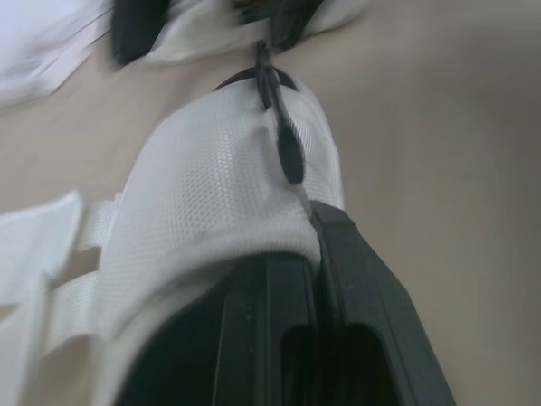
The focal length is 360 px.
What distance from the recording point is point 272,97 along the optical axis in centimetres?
12.0

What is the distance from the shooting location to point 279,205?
0.079m

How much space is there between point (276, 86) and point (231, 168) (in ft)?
0.163

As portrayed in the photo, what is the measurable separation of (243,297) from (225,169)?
0.040 meters

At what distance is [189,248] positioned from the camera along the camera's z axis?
7.7 centimetres

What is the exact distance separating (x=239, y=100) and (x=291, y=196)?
0.186 feet

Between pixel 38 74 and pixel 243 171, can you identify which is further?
pixel 38 74

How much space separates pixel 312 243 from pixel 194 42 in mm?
333

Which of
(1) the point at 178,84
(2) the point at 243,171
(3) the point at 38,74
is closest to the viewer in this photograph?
(2) the point at 243,171

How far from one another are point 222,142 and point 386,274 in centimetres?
5.9

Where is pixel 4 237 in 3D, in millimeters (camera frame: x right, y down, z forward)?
(-145, 19, 192)

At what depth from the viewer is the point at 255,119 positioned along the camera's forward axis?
0.359 ft

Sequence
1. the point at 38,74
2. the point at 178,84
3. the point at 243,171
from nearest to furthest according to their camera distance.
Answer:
the point at 243,171 < the point at 178,84 < the point at 38,74

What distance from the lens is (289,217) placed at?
0.249 feet

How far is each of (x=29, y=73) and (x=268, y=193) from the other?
0.594 metres

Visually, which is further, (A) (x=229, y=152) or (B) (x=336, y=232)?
(A) (x=229, y=152)

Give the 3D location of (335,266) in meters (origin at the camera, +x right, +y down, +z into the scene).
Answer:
(0.012, 0.011, 0.065)

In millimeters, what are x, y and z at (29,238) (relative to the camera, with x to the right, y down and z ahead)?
(-128, 19, 186)

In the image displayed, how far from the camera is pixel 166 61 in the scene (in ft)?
1.211

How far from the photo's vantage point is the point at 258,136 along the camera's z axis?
10.2cm

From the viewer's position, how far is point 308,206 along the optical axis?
8.4 centimetres

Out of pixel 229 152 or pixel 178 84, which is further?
pixel 178 84

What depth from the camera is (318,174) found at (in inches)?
4.31
